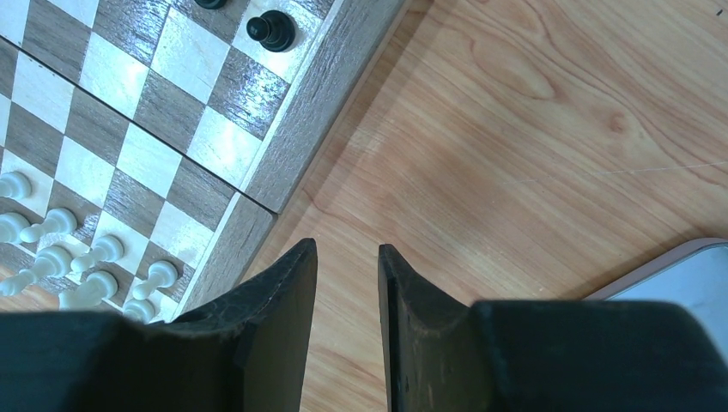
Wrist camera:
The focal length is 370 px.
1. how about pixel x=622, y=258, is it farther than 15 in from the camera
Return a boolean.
false
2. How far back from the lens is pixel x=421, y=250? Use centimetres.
around 21 cm
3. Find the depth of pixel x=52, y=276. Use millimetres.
around 218 mm
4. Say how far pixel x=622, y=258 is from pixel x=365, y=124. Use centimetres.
around 15 cm
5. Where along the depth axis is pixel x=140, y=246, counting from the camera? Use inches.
around 8 in
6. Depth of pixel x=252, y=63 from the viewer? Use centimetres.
around 16 cm
